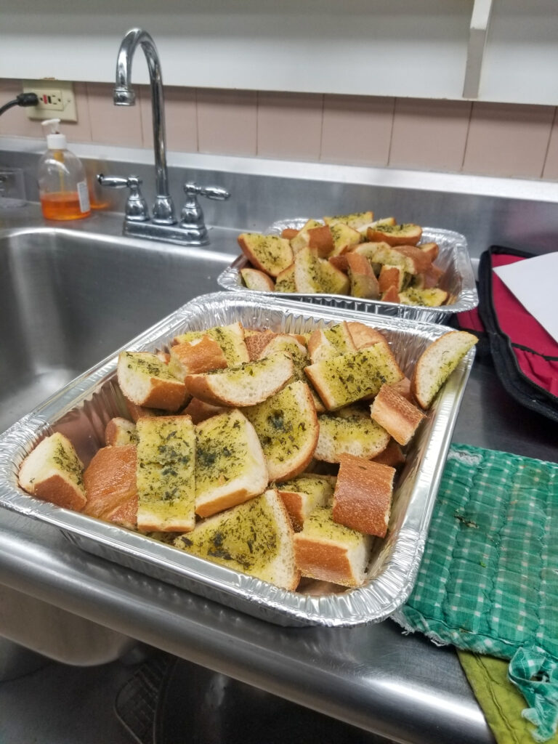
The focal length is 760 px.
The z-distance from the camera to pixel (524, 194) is 110 cm.
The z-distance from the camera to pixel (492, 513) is 69 cm.
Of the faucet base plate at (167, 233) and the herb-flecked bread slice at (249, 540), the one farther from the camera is the faucet base plate.
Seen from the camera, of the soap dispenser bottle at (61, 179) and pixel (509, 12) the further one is the soap dispenser bottle at (61, 179).
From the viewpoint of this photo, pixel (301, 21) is 111 cm away.
